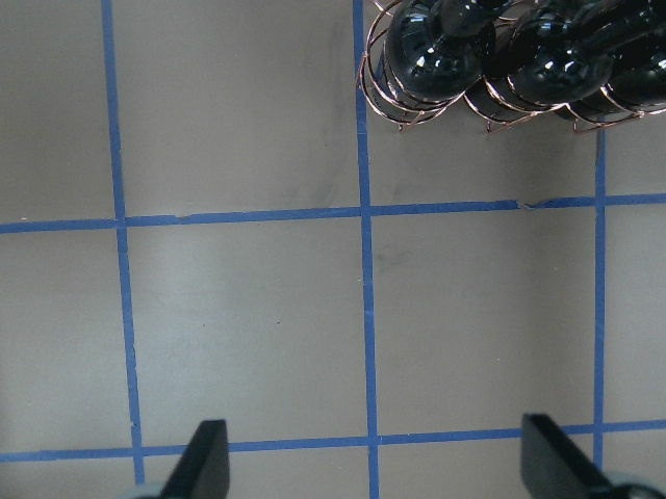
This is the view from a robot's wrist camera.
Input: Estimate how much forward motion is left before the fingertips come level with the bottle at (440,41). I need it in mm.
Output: Estimated 151 mm.
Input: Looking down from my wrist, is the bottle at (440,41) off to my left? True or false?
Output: False
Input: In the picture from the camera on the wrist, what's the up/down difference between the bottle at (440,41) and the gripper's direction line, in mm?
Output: Estimate: 173 mm up.
